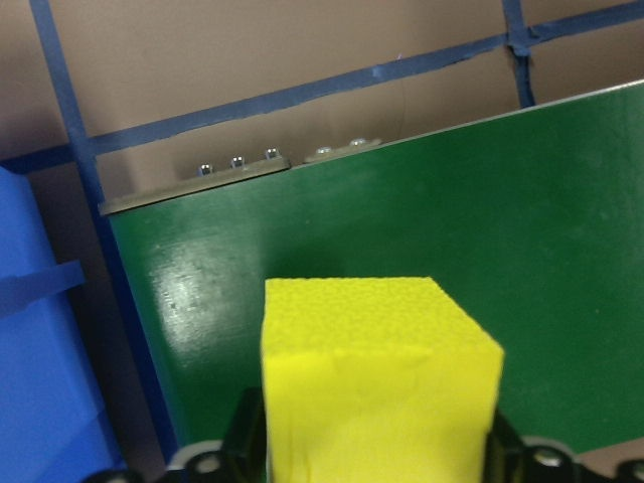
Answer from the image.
What is the distance between the yellow block at (378,371) and pixel (428,430), measured point to point? (Unit: meters) No need to be exact.
Answer:
0.02 meters
Depth estimate for the yellow block at (378,371), please. (Unit: meters) No need to be exact.
Answer:
0.12 meters
What's the distance to pixel (18,222) from the camera position? (Unit: meters) No need to be exact.
Answer:
0.23 meters
What's the range from the camera to pixel (512,101)? (Unit: meters) No need to be exact.
Answer:
0.25 meters
Which one's nearer, pixel (1,410) or pixel (428,430)?
Answer:
pixel (428,430)
